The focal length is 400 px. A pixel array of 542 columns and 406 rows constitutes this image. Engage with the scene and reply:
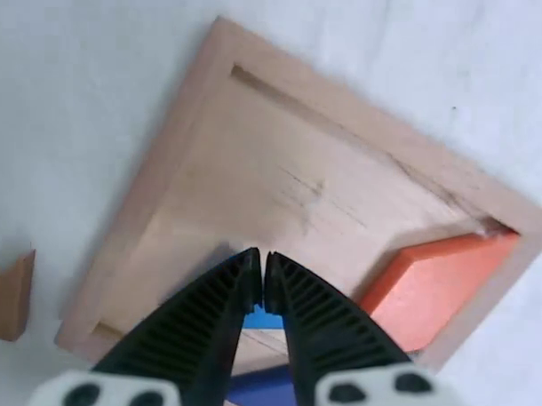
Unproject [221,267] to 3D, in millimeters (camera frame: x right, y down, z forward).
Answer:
(-14, 18, 111)

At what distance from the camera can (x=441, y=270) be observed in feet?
0.39

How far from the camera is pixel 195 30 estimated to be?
10.5cm

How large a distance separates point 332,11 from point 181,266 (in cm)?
8.5

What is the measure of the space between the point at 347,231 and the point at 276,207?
23mm

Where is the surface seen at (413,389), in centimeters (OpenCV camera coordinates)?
(2.6, 3.4, 7.2)

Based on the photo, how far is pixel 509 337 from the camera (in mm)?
137

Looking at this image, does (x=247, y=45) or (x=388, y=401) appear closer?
(x=388, y=401)

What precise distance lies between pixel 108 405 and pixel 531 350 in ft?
0.46

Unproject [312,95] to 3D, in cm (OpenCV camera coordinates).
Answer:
(1.1, -2.8, 10.4)

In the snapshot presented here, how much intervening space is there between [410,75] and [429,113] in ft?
0.04

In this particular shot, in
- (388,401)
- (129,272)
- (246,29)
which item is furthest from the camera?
(129,272)

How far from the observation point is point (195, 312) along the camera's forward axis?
0.10 m

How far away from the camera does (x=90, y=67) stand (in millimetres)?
108

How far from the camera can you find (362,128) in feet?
0.35

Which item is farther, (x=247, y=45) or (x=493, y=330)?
(x=493, y=330)

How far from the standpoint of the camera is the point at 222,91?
0.356 ft

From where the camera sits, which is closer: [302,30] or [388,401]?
[388,401]

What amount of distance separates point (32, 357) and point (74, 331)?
0.97 inches

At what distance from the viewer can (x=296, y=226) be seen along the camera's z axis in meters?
0.12

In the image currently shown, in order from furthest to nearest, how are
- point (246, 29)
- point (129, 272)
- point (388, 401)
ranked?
1. point (129, 272)
2. point (246, 29)
3. point (388, 401)

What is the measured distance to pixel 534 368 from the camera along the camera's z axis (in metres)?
0.14

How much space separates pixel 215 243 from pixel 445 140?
2.93 inches
